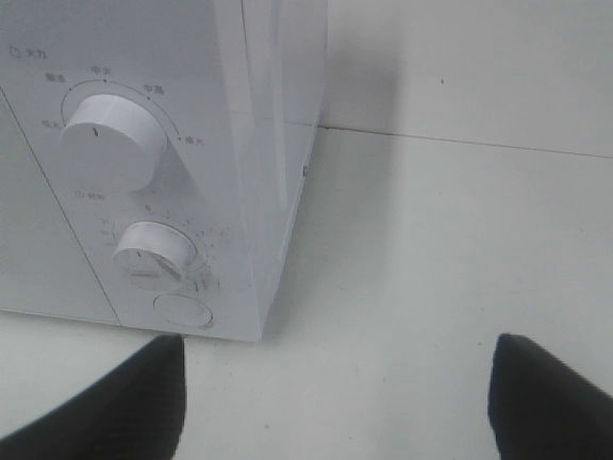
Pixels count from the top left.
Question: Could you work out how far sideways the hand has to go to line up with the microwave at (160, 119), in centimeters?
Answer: Left: 7.1 cm

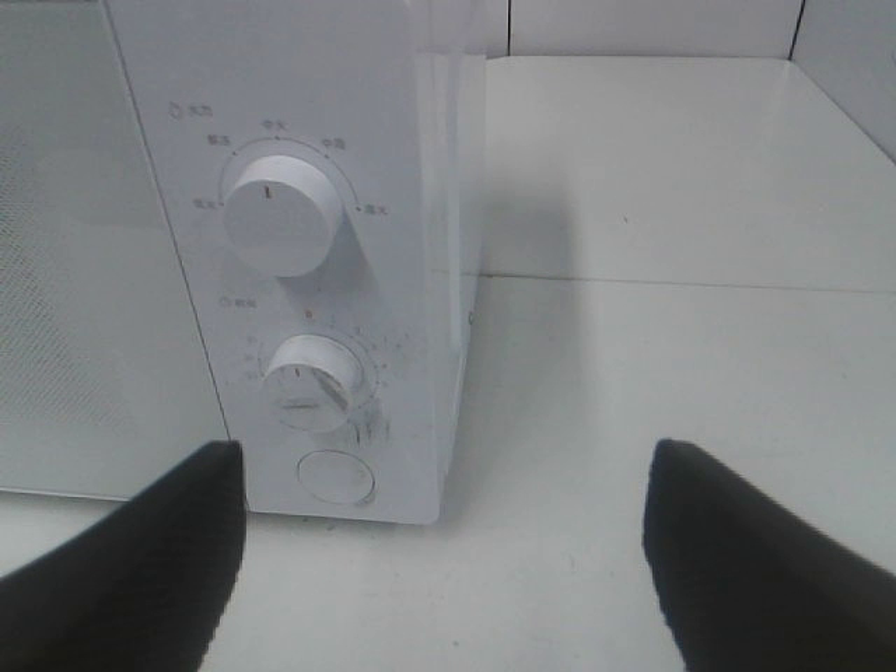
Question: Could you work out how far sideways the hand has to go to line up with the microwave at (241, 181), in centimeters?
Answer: Left: 6.5 cm

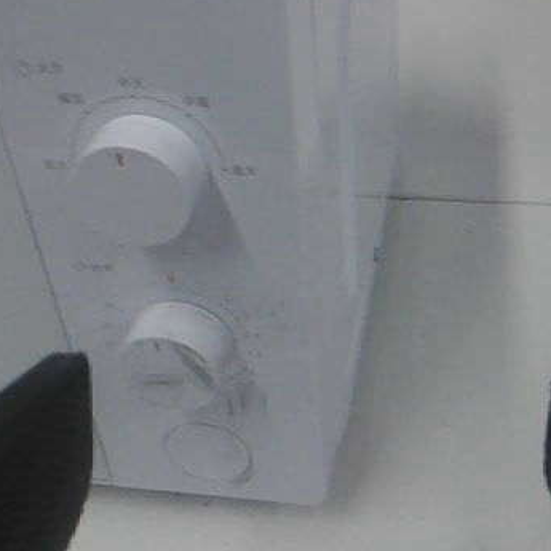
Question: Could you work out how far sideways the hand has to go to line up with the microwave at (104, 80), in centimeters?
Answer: Left: 6.1 cm

